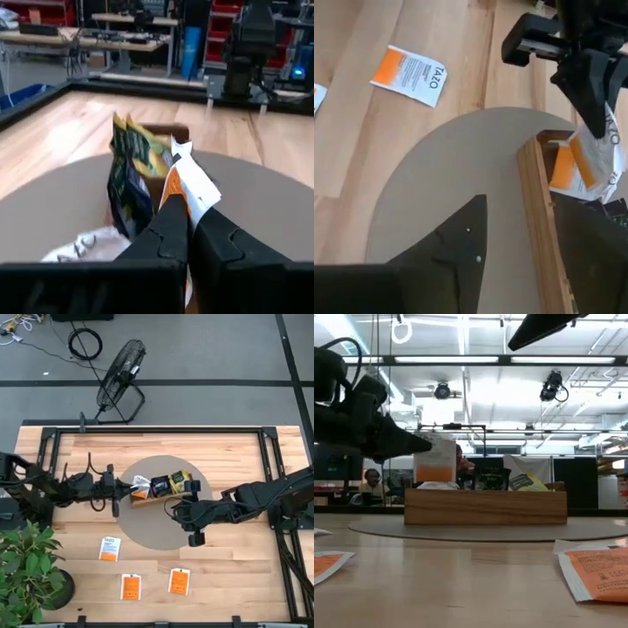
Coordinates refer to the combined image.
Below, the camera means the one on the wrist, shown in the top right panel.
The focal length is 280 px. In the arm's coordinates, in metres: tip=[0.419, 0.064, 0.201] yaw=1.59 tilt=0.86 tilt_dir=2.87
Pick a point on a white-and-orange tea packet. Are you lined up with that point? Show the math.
White-and-orange tea packet: at (590, 158)
Where the gripper would land if lowered vertically: (444, 262)
Error right in the image ~ 0.124 m
Error up in the image ~ 0.094 m
Image right, in the arm's axes = (cos(yaw), sin(yaw)) = (cos(1.59), sin(1.59)) = (-0.019, 1.000)
Image up, in the arm's axes = (-sin(yaw), cos(yaw)) = (-1.000, -0.019)
Move = error right * image right + error up * image up = 0.124 * (-0.019, 1.000) + 0.094 * (-1.000, -0.019) = (-0.096, 0.122) m
Target = tip + move = (0.419, 0.064) + (-0.096, 0.122) = (0.323, 0.186) m
Length of the move = sqrt((-0.096)**2 + 0.122**2) = 0.155 m
Lined up (within 0.02 m)? 0.155 >= 0.02, so no
